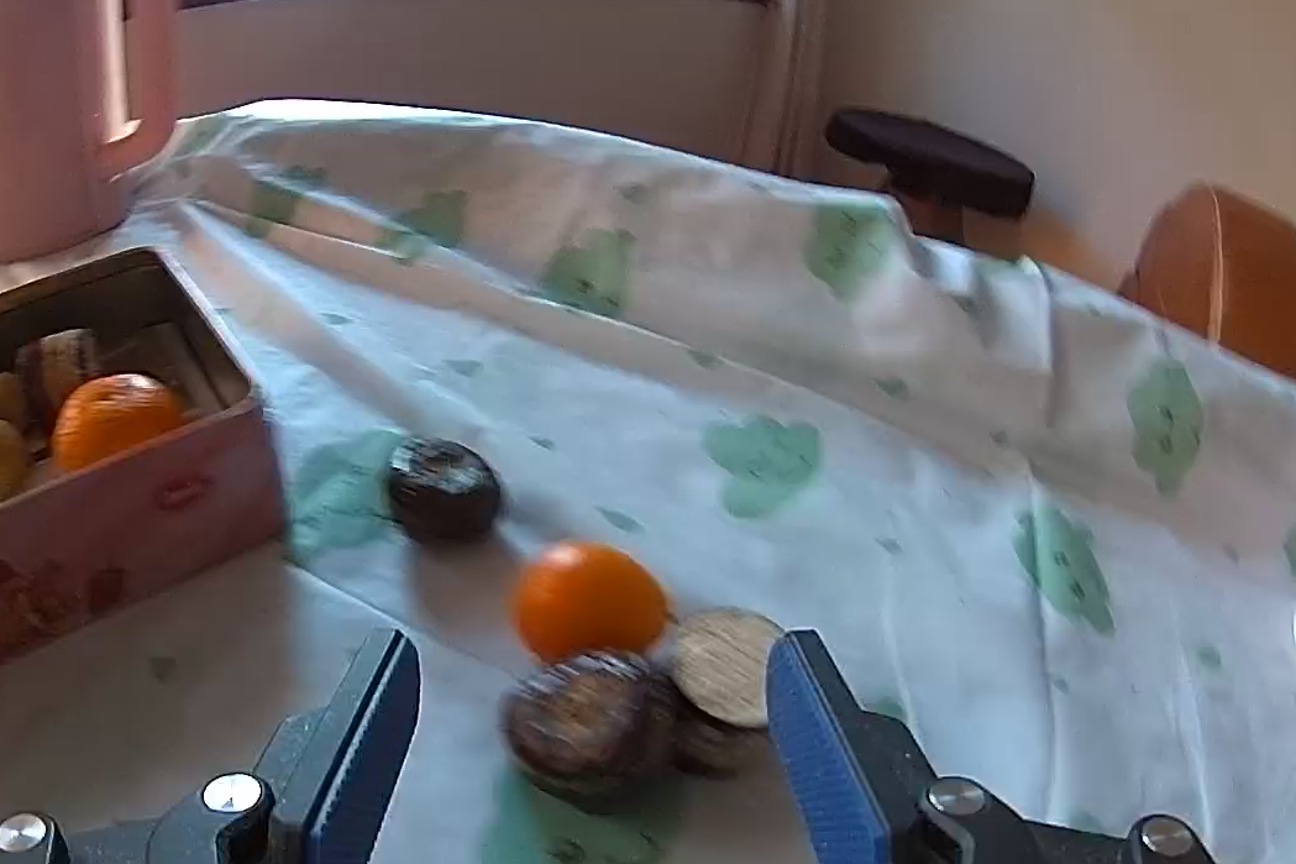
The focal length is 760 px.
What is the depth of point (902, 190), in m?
1.814
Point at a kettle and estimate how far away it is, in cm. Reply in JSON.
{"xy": [52, 87], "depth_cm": 32.7}
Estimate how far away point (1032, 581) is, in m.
0.232
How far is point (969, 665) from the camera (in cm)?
20.1
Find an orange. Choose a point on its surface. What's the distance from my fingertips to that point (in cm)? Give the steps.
Where the fingertips would meet: pixel (594, 657), depth ≈ 12.9 cm
Orange: pixel (589, 600), depth ≈ 18.5 cm
Forward = object depth − fingertip depth = 18.5 − 12.9 = 5.6 cm
Right of the fingertips ≈ -0.1 cm
Down from the fingertips ≈ 0.1 cm
Distance = √(forward² + right² + down²) = √(5.6² + (-0.1)² + 0.1²) = 5.6 cm
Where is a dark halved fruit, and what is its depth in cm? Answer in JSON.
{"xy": [589, 726], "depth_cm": 15.8}
